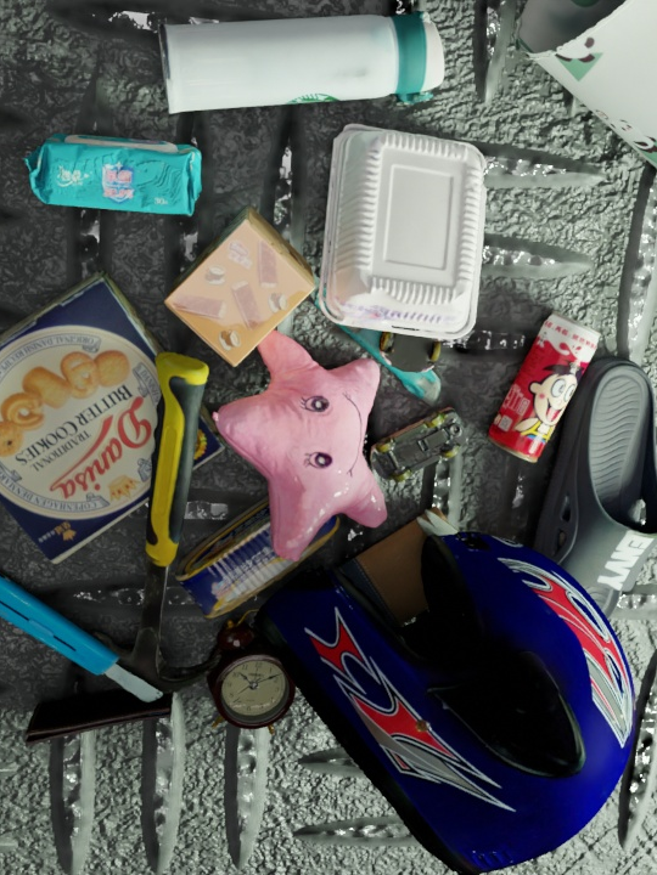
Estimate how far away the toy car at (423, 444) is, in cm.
102.2
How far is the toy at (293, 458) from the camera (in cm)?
93.3
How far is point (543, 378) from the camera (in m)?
0.998
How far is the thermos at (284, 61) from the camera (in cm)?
89.6
